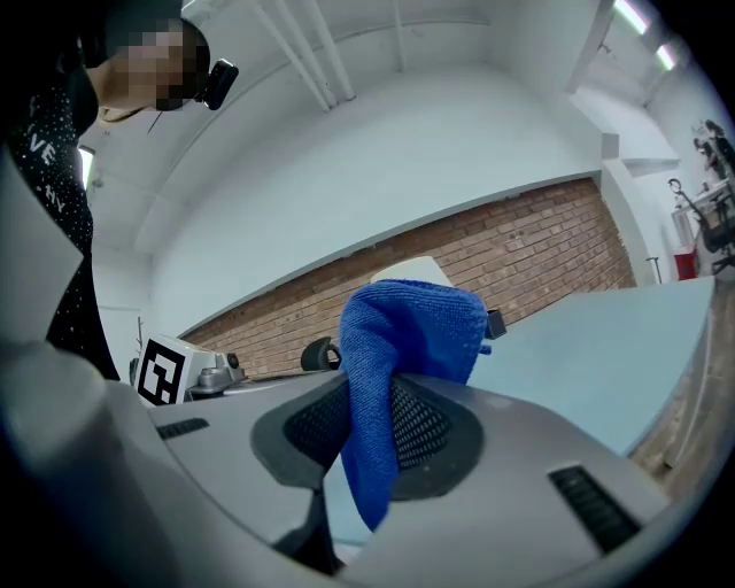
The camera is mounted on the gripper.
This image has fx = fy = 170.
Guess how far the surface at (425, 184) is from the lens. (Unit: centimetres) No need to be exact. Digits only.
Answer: 83
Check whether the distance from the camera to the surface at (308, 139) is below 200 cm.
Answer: Yes
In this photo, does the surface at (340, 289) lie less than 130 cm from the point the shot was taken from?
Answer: Yes
